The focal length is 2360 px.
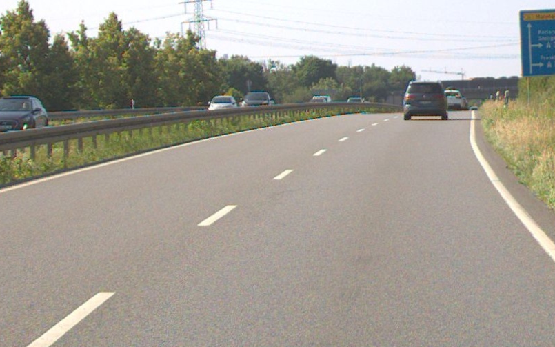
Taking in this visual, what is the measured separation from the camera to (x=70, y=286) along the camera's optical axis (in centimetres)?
1802

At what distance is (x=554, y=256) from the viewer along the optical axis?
21153 mm

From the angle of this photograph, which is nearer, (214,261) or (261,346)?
(261,346)

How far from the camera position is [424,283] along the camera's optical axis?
18.2 metres

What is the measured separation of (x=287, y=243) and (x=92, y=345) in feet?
28.7

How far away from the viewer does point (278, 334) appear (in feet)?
48.0

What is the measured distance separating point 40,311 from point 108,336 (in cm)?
169

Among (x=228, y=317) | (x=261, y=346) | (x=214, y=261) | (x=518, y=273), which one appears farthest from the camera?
(x=214, y=261)

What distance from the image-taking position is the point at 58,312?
16.0 m

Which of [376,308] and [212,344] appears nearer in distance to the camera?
[212,344]

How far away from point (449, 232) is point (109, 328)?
9891mm

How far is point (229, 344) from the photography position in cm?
1408

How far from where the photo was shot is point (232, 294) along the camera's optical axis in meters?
17.3

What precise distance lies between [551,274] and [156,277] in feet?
10.4

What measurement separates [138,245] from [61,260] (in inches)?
76.8

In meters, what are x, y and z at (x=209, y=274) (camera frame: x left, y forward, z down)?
(0.54, 18.93, 0.80)

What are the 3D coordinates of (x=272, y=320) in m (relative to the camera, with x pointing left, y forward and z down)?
(0.03, 15.46, 0.95)

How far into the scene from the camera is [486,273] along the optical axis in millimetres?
19066

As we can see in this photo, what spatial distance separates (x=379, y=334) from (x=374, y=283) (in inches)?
141

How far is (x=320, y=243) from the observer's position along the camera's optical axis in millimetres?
22703

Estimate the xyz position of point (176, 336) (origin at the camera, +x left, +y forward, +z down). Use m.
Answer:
(0.61, 14.55, 0.99)

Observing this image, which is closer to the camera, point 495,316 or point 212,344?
point 212,344

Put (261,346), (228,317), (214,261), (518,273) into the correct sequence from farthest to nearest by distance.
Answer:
(214,261)
(518,273)
(228,317)
(261,346)
